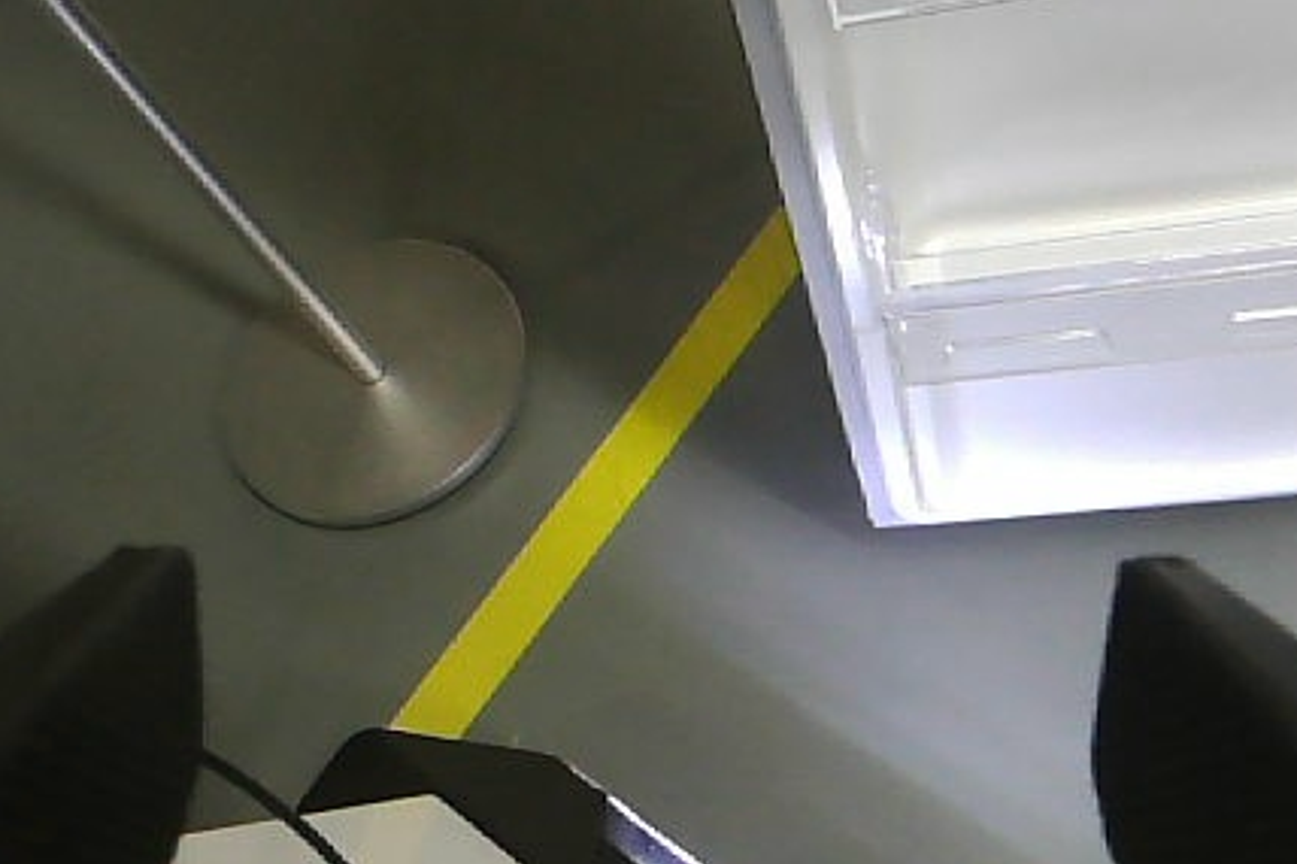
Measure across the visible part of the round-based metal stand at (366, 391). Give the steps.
Physical size ~ 28.2 cm
Edges: (231, 459), (519, 315)
Size in pixels = sqrt((519 - 231)**2 + (459 - 315)**2) = 322 px
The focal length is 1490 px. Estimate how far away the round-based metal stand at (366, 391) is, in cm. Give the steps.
Depth = focal length * physical size / size in pixels = 1490 * 28.2 / 322 = 130.5 cm
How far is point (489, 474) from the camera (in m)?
1.269
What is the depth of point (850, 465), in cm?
118.8
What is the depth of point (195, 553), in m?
1.299
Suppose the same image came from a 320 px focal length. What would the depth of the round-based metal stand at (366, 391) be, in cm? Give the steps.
Depth = focal length * physical size / size in pixels = 320 * 28.2 / 322 = 28.0 cm
